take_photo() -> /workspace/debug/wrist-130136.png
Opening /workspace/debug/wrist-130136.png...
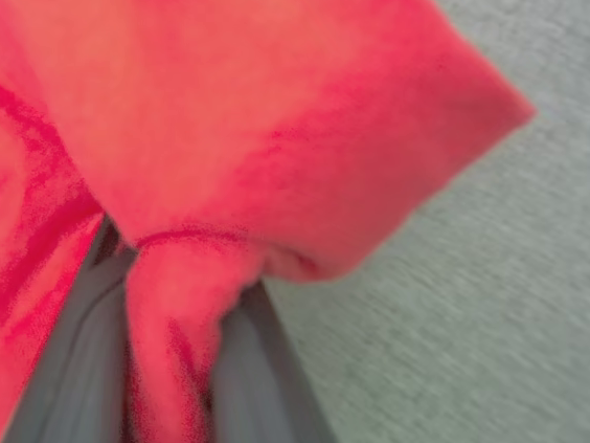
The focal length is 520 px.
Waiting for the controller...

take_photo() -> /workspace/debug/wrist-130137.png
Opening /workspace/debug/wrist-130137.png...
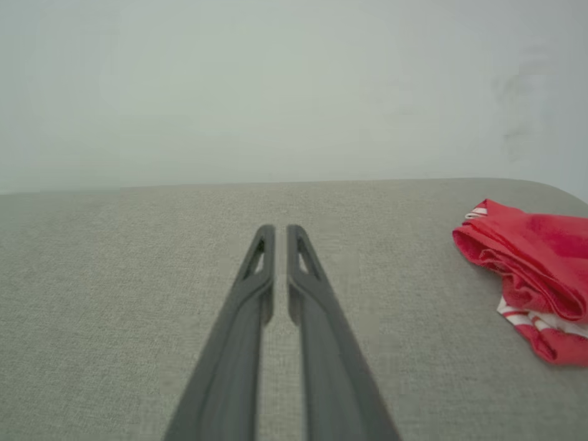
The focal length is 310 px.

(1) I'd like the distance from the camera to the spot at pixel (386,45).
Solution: 52.9 cm
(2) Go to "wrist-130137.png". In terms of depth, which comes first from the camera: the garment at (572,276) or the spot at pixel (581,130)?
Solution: The garment at (572,276)
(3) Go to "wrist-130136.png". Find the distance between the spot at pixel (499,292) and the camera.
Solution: 14.5 cm
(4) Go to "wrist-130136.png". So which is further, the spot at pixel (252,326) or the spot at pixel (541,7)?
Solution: The spot at pixel (541,7)
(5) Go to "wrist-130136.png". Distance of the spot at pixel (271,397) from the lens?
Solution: 6.6 cm
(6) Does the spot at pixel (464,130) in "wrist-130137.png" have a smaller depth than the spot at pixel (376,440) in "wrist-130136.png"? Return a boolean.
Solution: False
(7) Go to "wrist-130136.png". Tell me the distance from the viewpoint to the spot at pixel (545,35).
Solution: 15.7 cm
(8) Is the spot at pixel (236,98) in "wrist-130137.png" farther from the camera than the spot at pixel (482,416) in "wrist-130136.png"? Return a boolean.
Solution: True
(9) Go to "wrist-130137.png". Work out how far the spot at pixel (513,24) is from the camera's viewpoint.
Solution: 49.8 cm
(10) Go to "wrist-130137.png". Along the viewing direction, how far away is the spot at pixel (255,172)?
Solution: 66.2 cm
